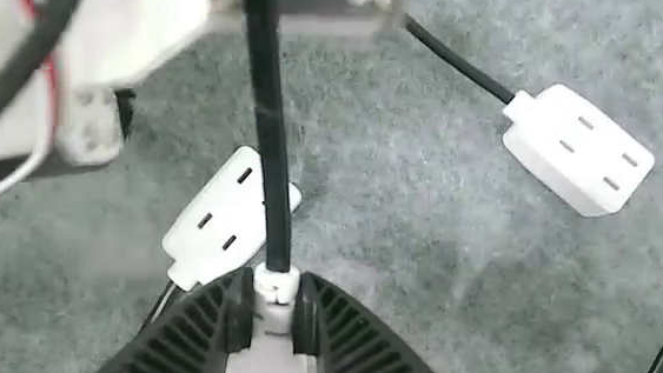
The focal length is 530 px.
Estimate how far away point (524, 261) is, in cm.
22.1
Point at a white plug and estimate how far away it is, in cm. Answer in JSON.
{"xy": [561, 137], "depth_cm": 21.1}
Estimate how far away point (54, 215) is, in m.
0.221
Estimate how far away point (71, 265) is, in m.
0.219
